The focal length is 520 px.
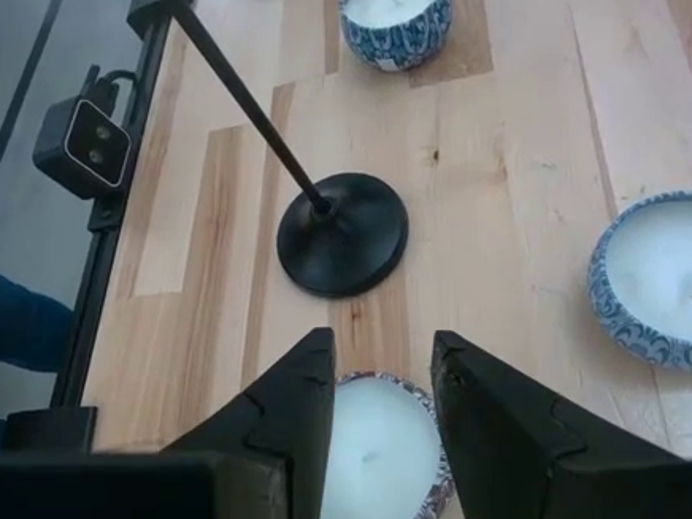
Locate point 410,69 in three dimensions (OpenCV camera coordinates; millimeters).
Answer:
(37, -111, 303)

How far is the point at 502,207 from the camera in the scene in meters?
0.25

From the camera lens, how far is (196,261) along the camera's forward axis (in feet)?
0.97

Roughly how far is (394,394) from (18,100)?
2.28m

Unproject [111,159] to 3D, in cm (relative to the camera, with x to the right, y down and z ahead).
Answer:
(-14.8, -6.3, 32.2)

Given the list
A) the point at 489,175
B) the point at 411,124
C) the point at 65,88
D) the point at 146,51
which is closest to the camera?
the point at 489,175

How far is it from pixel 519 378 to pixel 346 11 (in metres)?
0.27

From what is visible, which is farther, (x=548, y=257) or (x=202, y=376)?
(x=202, y=376)

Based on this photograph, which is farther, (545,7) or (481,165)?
(545,7)

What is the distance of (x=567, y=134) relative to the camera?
25.4 centimetres

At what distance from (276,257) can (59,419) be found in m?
0.15

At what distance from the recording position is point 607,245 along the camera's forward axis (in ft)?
0.63

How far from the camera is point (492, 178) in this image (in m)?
0.26

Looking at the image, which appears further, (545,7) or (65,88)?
(65,88)

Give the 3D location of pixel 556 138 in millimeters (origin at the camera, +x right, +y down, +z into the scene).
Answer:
(103, -59, 255)

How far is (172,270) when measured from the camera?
0.30m

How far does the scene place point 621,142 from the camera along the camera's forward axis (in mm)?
243

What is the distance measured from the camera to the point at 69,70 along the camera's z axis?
1.95m

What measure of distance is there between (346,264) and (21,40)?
253.9cm

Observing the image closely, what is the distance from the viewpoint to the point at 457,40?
30.1 cm

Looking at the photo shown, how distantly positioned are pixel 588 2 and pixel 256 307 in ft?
0.80

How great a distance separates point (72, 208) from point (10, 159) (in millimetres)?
471

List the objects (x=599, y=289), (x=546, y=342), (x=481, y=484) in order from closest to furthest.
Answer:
(x=481, y=484) → (x=599, y=289) → (x=546, y=342)
